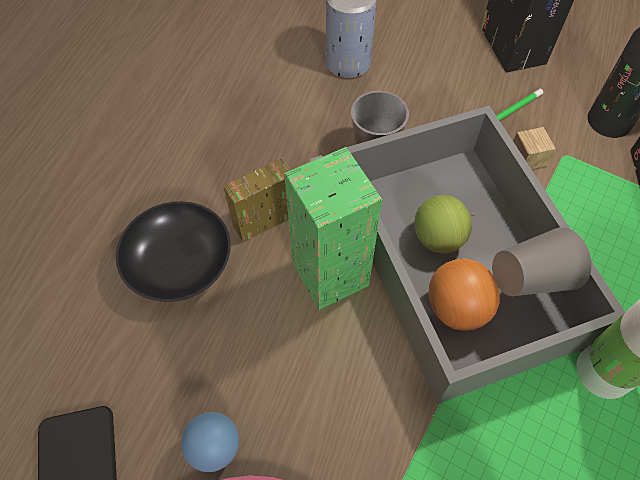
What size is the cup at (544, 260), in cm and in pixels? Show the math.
Actual size: about 9.7 cm
Endpoints: (492, 266), (590, 256)
Size in the image = sqrt((590 - 492)^2 + (266 - 256)^2) = 99 px
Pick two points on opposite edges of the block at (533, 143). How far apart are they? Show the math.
Actual size: about 5.3 cm
Endpoints: (526, 130), (546, 165)
Size in the image = sqrt((546 - 526)^2 + (165 - 130)^2) = 40 px
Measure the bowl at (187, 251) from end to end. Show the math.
Actual size: about 13.1 cm
Endpoints: (116, 251), (229, 251)
Size in the image = 229 - 116 = 113 px
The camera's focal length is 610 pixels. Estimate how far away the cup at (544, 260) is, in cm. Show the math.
Depth = focal length * actual size / size in the image = 610 * 9.7 / 99 = 59.8 cm
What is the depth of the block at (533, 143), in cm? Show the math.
Depth = focal length * actual size / size in the image = 610 * 5.3 / 40 = 80.8 cm
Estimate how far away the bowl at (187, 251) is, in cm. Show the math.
Depth = focal length * actual size / size in the image = 610 * 13.1 / 113 = 70.7 cm
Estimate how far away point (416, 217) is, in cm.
71.5
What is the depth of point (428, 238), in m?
0.700
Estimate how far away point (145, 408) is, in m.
0.653
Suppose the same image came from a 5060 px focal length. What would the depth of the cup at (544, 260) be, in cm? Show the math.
Depth = focal length * actual size / size in the image = 5060 * 9.7 / 99 = 495.8 cm
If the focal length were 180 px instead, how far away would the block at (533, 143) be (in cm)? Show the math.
Depth = focal length * actual size / size in the image = 180 * 5.3 / 40 = 23.9 cm
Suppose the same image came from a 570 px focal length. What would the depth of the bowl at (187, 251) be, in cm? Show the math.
Depth = focal length * actual size / size in the image = 570 * 13.1 / 113 = 66.1 cm
